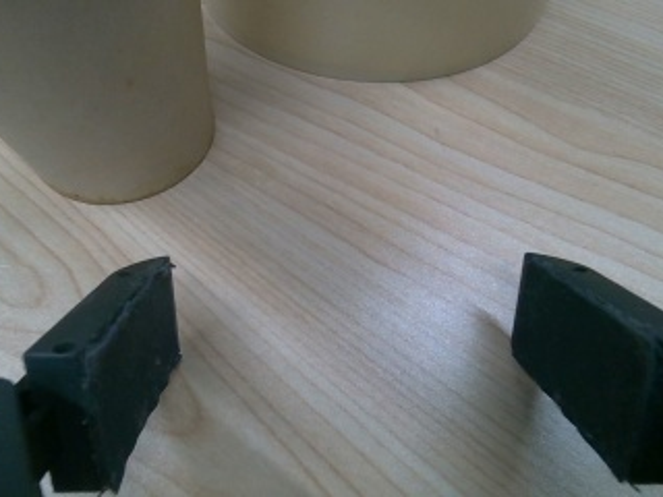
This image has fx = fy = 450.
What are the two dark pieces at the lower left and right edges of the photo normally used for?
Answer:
They are gripper fingers, used to grasp and hold objects.
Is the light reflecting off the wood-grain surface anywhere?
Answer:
Yes, there is a soft, pale bluish glare on the surface right of centre.
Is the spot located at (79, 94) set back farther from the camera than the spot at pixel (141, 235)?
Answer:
no
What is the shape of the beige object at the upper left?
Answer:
Roughly cylindrical
